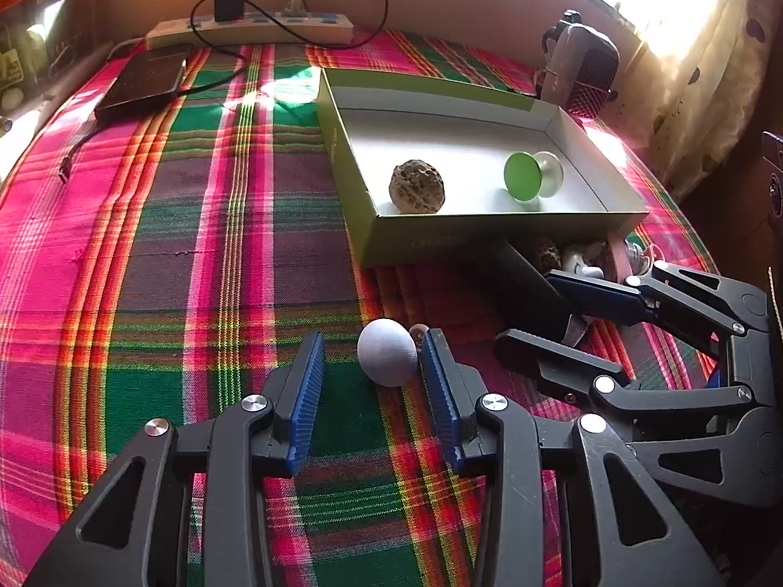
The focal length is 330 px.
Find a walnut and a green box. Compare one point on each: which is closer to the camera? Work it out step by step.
Walnut: at (417, 187), depth ≈ 16.1 cm
Green box: at (366, 200), depth ≈ 13.4 cm
Compare the depths: 13.4 < 16.1
Closer to the camera: green box
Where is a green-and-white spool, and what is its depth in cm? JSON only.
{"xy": [531, 175], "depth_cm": 19.6}
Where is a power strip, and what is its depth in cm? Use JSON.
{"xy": [250, 31], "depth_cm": 30.3}
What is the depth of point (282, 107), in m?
0.23
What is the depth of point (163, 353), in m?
0.11
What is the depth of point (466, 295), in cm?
15.7
